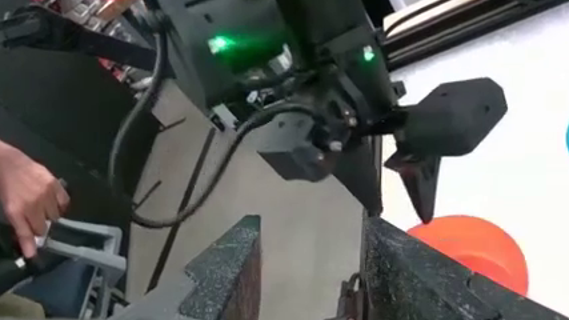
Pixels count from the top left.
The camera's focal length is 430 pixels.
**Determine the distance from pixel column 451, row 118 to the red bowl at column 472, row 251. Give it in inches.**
7.1

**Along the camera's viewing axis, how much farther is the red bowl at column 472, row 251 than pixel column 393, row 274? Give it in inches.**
11.3

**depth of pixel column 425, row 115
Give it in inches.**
10.1

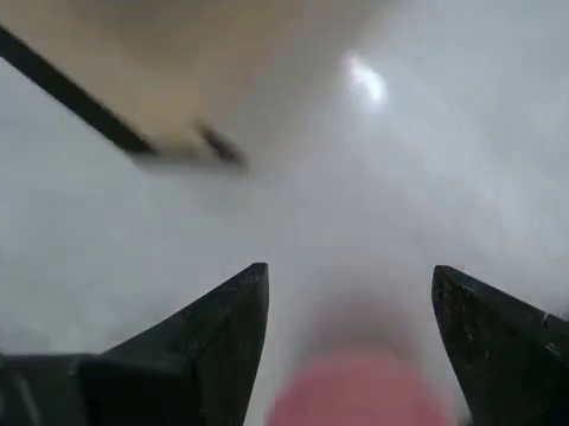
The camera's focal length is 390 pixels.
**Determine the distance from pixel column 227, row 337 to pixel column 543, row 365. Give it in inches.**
2.1

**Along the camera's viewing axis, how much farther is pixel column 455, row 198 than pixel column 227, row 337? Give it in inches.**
9.9

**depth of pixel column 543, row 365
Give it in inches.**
2.3

